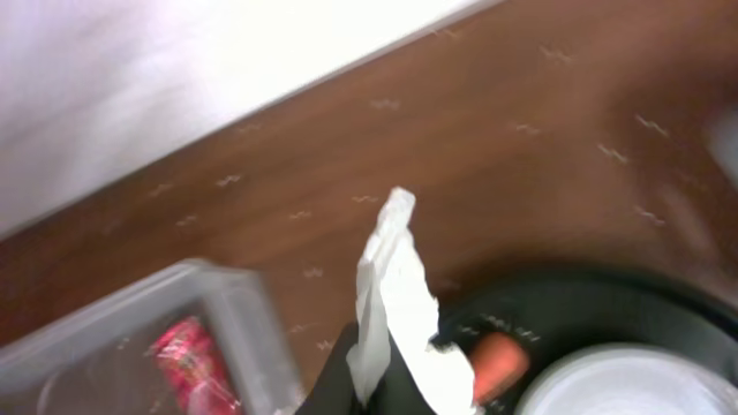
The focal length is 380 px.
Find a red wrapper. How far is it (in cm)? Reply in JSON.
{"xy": [188, 357], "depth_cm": 36.6}
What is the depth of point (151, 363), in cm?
38.3
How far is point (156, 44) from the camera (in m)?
0.28
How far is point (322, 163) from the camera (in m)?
0.38
